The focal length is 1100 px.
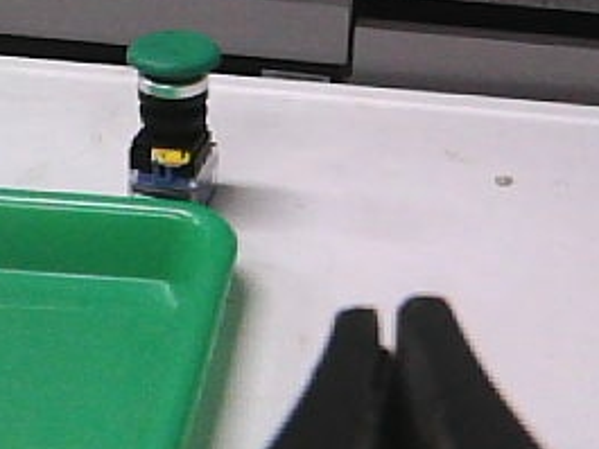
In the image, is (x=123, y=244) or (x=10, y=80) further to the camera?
(x=10, y=80)

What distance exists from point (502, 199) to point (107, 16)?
25.0 centimetres

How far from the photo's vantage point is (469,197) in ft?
1.724

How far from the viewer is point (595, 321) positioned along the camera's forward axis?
1.464 ft

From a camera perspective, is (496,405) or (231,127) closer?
(496,405)

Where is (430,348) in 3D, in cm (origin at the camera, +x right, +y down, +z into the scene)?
(1.2, 1.1, 10.3)

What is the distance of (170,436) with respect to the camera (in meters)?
0.357

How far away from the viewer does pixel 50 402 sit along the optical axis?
40.3 centimetres

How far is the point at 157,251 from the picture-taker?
0.458 metres

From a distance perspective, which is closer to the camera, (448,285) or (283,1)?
(448,285)

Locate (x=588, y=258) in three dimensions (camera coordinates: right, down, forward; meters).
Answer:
(0.127, 0.015, 0.484)

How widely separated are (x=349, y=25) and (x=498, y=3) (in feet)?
0.276

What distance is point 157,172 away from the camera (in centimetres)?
48.3

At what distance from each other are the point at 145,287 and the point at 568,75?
28.0cm

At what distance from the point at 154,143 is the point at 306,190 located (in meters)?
0.081

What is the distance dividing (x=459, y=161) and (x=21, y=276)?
218 millimetres

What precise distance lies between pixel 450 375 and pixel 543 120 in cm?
51.5

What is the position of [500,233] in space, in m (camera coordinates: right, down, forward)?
(0.091, 0.004, 0.500)

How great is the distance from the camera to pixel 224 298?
1.381 feet

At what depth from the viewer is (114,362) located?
1.380ft

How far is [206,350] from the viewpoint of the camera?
394 mm

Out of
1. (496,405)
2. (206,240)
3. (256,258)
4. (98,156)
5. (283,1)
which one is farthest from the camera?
(283,1)

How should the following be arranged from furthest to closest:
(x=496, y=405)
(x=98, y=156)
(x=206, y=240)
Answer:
(x=98, y=156)
(x=206, y=240)
(x=496, y=405)
